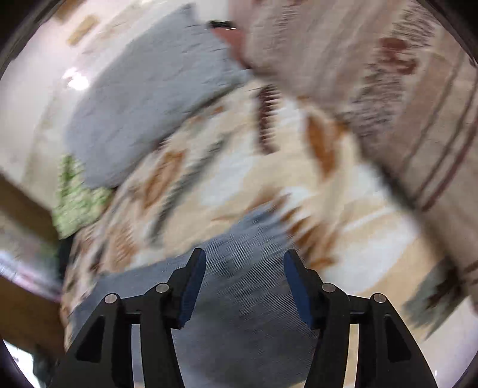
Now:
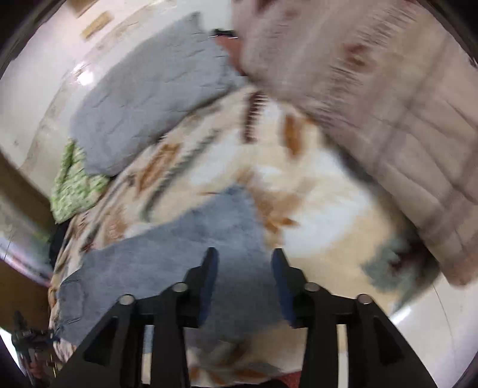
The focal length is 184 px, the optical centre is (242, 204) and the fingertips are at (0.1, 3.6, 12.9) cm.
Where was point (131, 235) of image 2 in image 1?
[141, 262]
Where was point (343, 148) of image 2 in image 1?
[382, 164]
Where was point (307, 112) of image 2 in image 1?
[335, 114]
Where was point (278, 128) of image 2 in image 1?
[300, 133]
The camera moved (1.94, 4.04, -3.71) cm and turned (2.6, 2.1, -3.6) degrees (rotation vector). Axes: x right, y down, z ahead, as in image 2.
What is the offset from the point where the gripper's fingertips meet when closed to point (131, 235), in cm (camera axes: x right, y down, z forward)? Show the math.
In image 1: (141, 262)
Lens distortion: too large to triangulate
Depth by eye ≈ 28.6 cm
Right of the camera ≈ -20.1 cm
Down from the camera ≈ 5.7 cm
From the fingertips = (right, down, depth) - fingertips = (-20.1, 5.7, 28.6) - (0.1, 3.6, 12.9) = (-20.2, 2.1, 15.7) cm
Between the fingers? no
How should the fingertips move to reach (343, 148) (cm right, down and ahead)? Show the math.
In image 1: (382, 164)
Lens distortion: significant, but it mostly cancels in the depth
With the camera's turn undone = (382, 164) rotated by (-2.6, -2.1, 3.6) degrees = (373, 182)
Shift in y = 182 - 148 = 34 px
Pixels from centre = 182 - 204 = -22 px
Depth = (focal length · move down - pixels from centre · move ahead) / shift = (184 · 4.04 - (-22) · (-3.71)) / 34 = (743.36 - 81.62) / 34 = 661.74 / 34 = 19.5 cm
Right of the camera ≈ 12.5 cm
Down from the camera ≈ -6.9 cm
From the fingertips = (right, down, depth) - fingertips = (12.5, -6.9, 19.5) - (0.1, 3.6, 12.9) = (12.4, -10.5, 6.6) cm
Between the fingers? no
